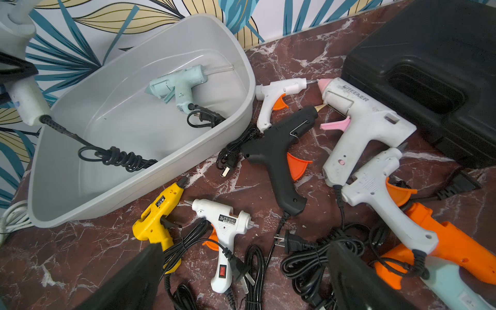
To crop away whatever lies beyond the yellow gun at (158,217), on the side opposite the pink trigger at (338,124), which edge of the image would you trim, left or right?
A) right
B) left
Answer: B
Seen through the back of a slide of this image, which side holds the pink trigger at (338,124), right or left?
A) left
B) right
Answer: A
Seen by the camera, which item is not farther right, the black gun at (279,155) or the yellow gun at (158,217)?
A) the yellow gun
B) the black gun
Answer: A
